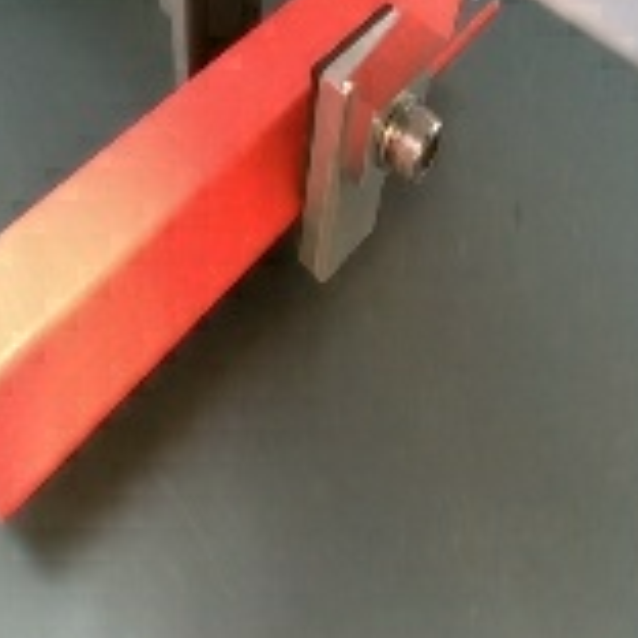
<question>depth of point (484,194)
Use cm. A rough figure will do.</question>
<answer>About 18 cm</answer>
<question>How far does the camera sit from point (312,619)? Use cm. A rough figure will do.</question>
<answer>About 12 cm</answer>
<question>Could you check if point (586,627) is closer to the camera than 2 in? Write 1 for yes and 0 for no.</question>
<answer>0</answer>
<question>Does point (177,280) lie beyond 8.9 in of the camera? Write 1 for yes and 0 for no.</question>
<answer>0</answer>
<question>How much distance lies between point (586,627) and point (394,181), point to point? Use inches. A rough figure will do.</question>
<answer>About 4 in</answer>
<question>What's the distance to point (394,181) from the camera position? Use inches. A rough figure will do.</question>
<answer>About 7 in</answer>
